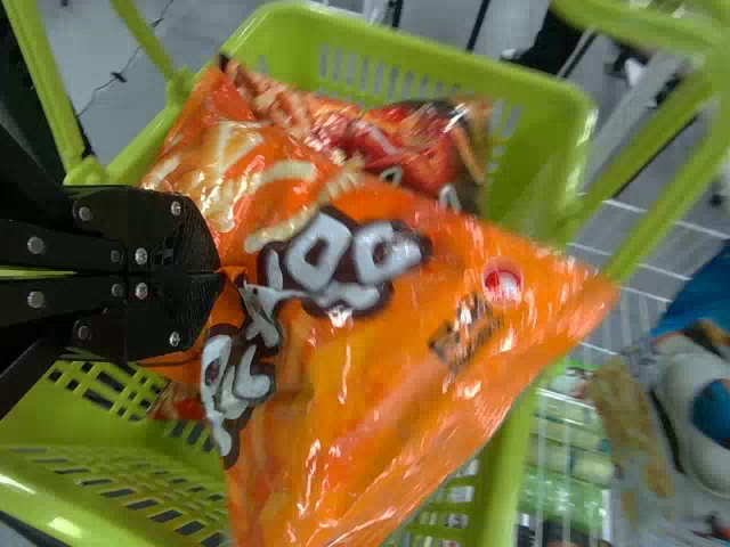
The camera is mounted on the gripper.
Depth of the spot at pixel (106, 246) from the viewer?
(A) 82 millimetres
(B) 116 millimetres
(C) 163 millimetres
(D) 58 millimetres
B
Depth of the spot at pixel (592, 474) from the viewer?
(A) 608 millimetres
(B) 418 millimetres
A
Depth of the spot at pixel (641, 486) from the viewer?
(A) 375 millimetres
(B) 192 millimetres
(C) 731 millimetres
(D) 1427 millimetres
A
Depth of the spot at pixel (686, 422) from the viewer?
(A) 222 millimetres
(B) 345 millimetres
B
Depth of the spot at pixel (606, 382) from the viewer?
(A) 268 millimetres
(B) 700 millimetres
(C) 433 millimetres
C
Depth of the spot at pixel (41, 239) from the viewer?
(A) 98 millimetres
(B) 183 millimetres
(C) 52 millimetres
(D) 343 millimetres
A
